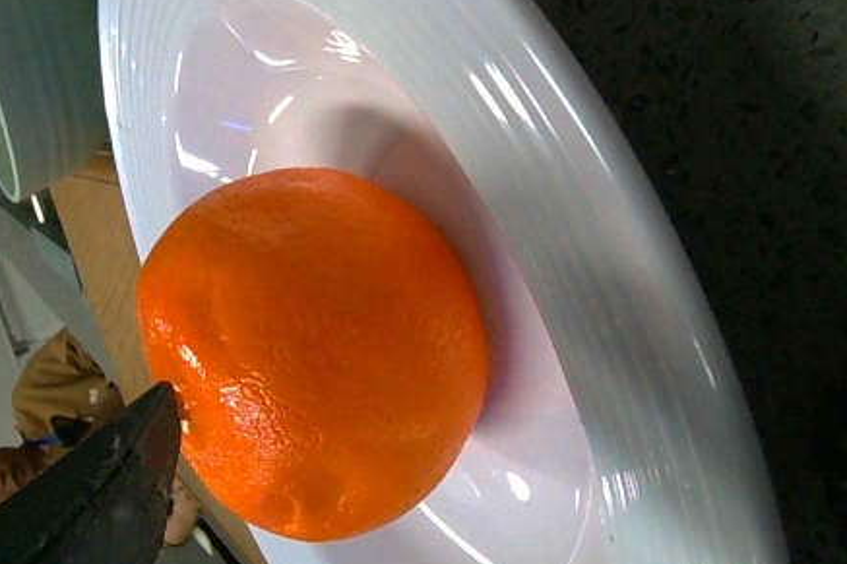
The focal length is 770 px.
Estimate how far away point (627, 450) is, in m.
0.087
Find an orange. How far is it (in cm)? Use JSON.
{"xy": [313, 326], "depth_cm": 12.6}
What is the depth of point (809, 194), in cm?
9.4
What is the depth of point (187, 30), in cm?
17.3
